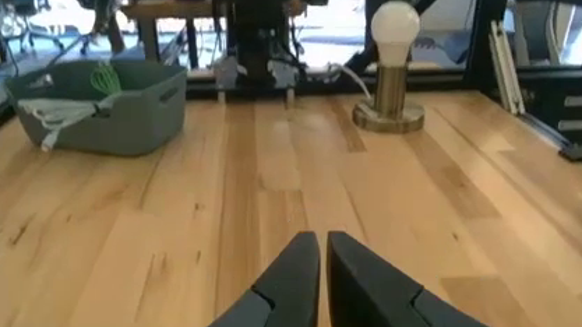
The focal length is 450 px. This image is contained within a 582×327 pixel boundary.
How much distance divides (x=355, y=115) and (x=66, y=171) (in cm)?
36.7

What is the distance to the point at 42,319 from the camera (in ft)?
0.982

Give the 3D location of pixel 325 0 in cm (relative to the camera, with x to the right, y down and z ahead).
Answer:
(4.1, -19.4, 54.6)

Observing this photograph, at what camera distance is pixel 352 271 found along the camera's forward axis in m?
0.082

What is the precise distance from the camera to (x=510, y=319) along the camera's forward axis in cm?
29.7

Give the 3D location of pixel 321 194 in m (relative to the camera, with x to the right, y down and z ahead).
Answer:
(0.030, 0.031, 0.447)

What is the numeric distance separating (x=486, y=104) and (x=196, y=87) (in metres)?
0.447

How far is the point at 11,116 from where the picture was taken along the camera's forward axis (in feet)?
2.144

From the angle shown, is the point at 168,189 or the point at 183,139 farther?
the point at 183,139

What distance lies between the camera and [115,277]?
33.7cm

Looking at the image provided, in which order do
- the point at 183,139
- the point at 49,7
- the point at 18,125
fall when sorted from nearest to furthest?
1. the point at 183,139
2. the point at 18,125
3. the point at 49,7

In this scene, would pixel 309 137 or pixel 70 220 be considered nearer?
pixel 70 220

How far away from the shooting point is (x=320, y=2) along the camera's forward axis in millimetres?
538

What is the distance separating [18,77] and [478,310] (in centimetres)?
57.9

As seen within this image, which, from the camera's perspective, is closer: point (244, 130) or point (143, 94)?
point (143, 94)

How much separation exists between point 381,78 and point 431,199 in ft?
0.695

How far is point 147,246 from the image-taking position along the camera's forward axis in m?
0.372

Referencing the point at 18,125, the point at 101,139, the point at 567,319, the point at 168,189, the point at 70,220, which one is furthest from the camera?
the point at 18,125

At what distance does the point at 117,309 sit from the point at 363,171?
0.287 m

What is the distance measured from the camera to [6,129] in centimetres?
61.6

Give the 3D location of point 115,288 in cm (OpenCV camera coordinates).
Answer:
(-12.9, 9.2, 32.6)

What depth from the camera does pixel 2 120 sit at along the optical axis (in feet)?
2.056

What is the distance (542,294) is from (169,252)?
0.281 m
